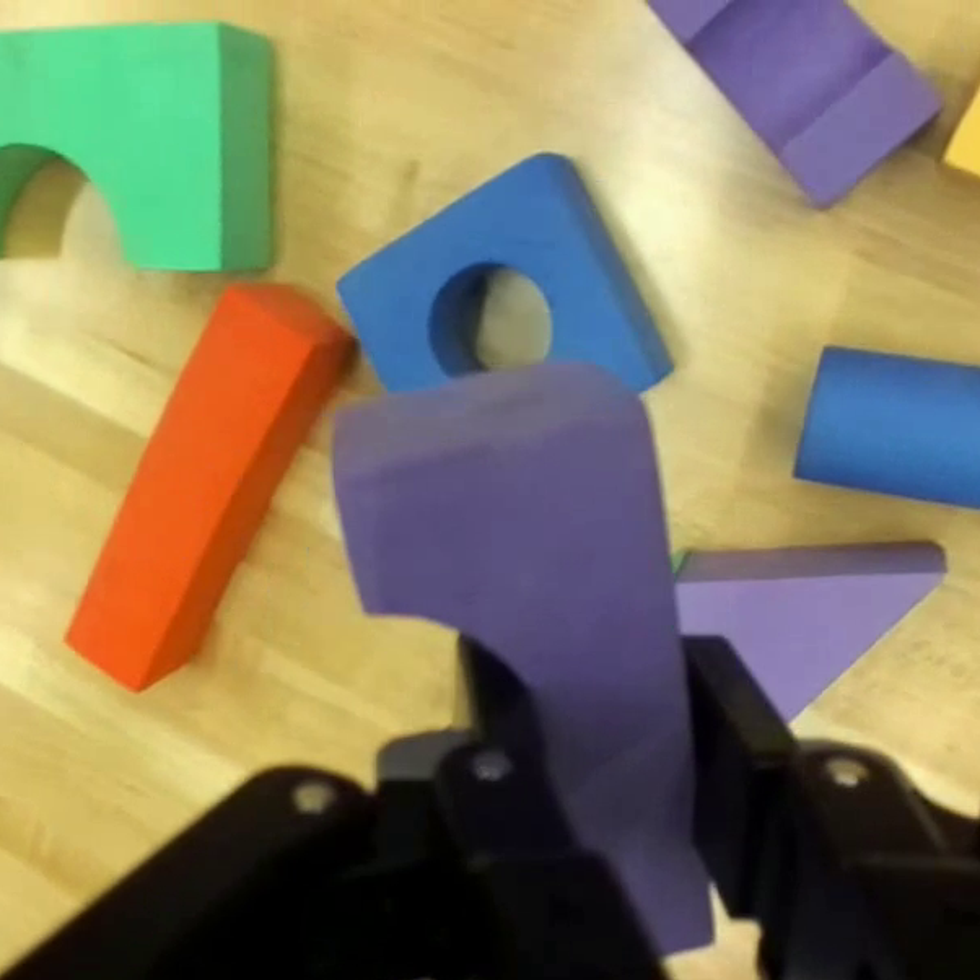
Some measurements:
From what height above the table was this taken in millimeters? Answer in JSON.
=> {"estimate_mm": 385}
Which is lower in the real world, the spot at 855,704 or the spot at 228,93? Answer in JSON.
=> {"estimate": "spot at 855,704"}
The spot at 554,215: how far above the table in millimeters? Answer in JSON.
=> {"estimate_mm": 37}
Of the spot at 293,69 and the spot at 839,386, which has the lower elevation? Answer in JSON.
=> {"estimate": "spot at 293,69"}
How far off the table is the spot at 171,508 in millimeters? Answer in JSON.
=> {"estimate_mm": 36}
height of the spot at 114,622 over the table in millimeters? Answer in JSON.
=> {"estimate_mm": 37}
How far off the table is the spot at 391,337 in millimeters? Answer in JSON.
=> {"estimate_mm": 37}
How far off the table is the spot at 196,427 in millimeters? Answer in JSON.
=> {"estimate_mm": 36}
